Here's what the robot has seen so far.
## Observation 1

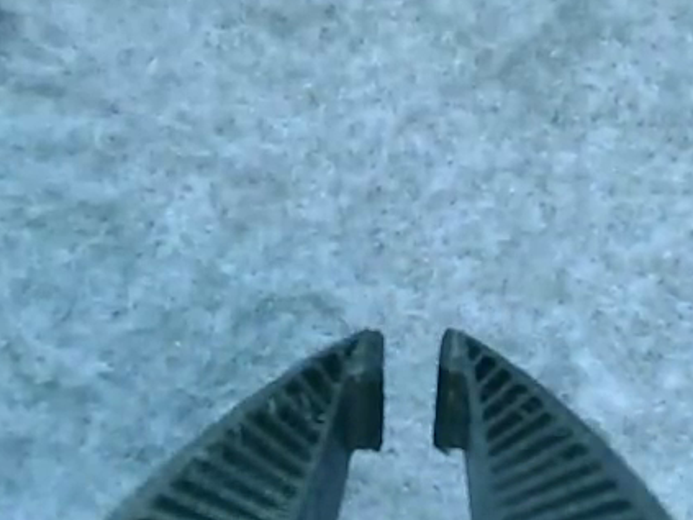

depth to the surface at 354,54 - 16.0 centimeters
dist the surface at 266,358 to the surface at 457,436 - 4.9 centimeters
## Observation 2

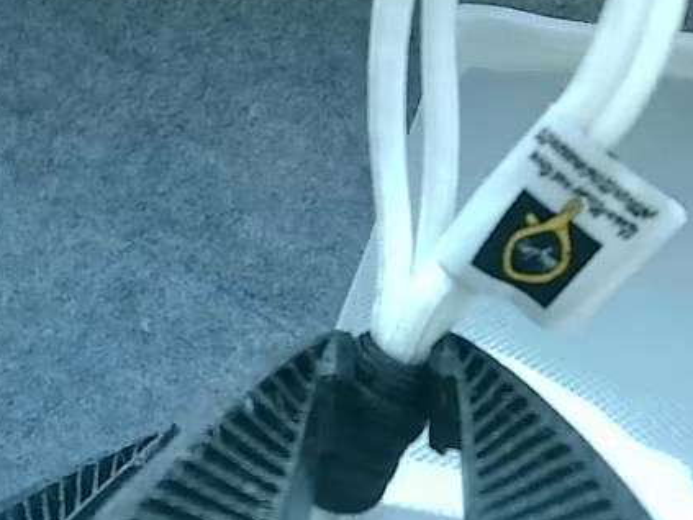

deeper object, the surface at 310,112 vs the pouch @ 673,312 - The surface at 310,112
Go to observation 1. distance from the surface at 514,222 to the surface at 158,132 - 7.7 centimeters
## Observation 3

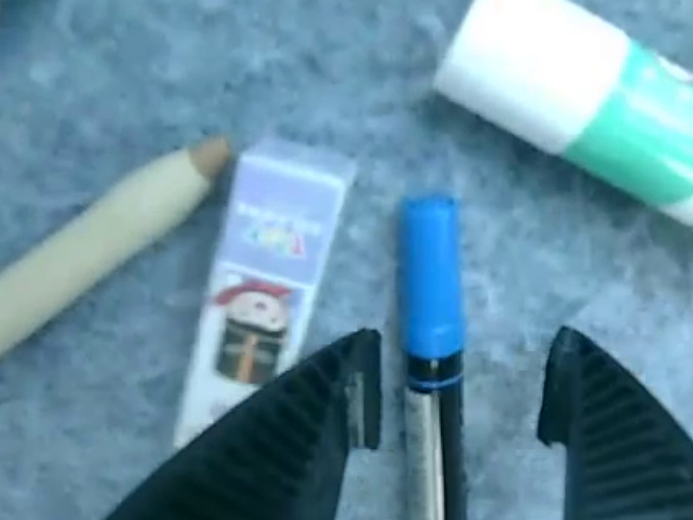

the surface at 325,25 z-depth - 11.5 centimeters
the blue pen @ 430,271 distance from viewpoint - 12.0 centimeters
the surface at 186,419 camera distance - 13.9 centimeters
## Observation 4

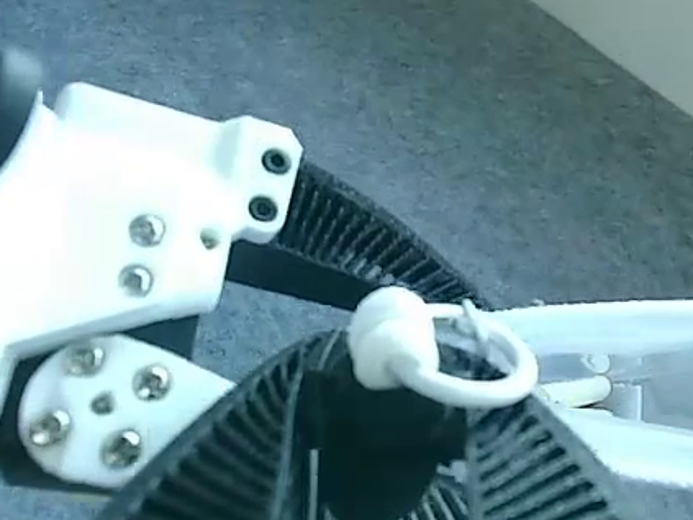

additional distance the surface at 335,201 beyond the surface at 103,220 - 2.4 centimeters
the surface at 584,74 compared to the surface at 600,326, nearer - The surface at 600,326
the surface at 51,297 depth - 11.8 centimeters
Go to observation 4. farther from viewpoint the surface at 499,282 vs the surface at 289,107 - The surface at 289,107
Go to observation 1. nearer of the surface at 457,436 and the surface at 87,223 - The surface at 457,436
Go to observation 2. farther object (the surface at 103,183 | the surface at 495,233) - The surface at 103,183
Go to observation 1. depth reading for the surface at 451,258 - 15.2 centimeters
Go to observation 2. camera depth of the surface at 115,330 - 35.4 centimeters
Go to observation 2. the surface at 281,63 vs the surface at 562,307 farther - The surface at 281,63
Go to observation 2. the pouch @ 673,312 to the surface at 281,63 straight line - 22.3 centimeters
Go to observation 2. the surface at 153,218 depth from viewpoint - 36.4 centimeters
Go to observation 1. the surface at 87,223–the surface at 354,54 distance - 6.5 centimeters
